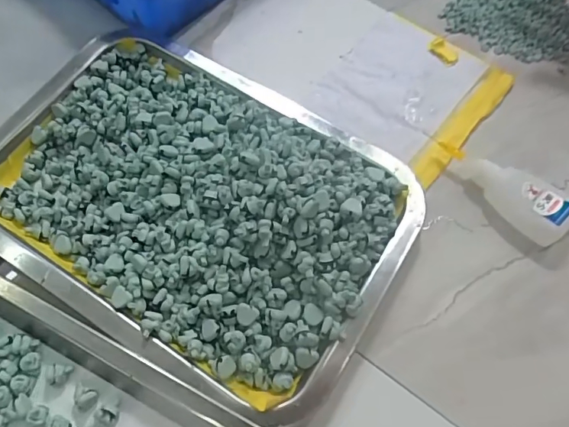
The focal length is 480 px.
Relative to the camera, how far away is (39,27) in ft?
1.233

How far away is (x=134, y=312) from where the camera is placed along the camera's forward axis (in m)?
0.261

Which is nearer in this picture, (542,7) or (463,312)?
(463,312)

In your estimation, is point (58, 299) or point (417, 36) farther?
point (417, 36)

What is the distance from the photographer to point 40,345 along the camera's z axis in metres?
0.255

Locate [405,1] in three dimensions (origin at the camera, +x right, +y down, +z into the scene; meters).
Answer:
(0.100, -0.179, 0.432)

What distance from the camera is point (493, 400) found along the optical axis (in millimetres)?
283

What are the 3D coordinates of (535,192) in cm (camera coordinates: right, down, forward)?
(15.4, -1.2, 32.9)

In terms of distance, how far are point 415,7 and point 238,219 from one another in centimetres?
27.1

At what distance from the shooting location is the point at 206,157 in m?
0.298

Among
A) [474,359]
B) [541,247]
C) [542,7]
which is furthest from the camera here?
[542,7]

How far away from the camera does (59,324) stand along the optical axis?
252 mm

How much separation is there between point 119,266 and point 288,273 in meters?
0.098

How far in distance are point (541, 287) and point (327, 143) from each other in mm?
159

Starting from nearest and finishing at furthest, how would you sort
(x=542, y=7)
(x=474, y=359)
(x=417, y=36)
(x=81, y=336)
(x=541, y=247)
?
(x=81, y=336) → (x=474, y=359) → (x=541, y=247) → (x=417, y=36) → (x=542, y=7)

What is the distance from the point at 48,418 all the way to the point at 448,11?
0.423m

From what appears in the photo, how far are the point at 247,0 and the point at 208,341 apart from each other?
0.945 ft

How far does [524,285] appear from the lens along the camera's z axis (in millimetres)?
322

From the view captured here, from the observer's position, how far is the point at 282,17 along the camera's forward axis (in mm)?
406

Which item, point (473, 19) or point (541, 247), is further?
point (473, 19)

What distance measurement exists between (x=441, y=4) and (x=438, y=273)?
0.243 meters

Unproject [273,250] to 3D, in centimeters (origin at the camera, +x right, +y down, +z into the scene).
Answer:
(-0.7, 2.2, 27.8)

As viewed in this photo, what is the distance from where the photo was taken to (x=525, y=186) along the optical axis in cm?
33.2
